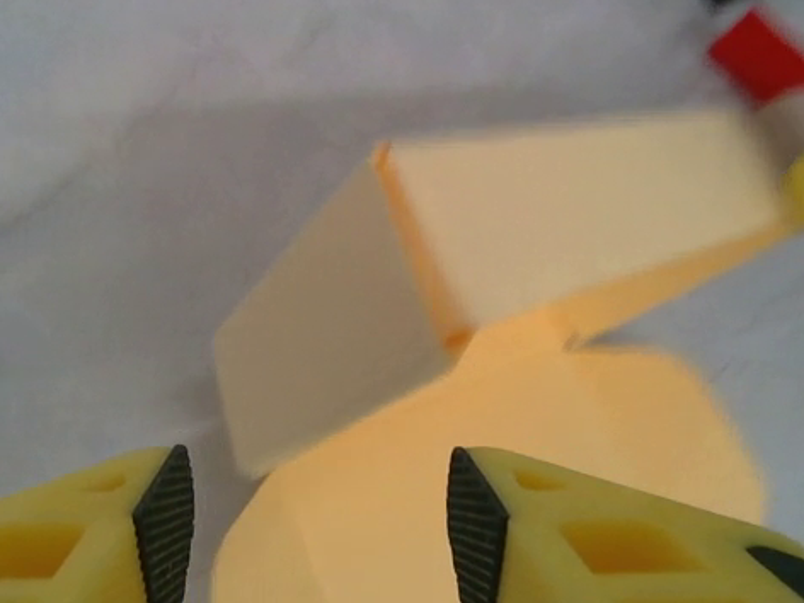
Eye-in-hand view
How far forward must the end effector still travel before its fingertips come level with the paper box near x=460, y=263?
42 mm
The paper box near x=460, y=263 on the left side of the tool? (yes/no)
no
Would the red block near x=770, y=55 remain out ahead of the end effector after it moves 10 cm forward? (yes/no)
yes
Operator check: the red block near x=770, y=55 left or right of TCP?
right
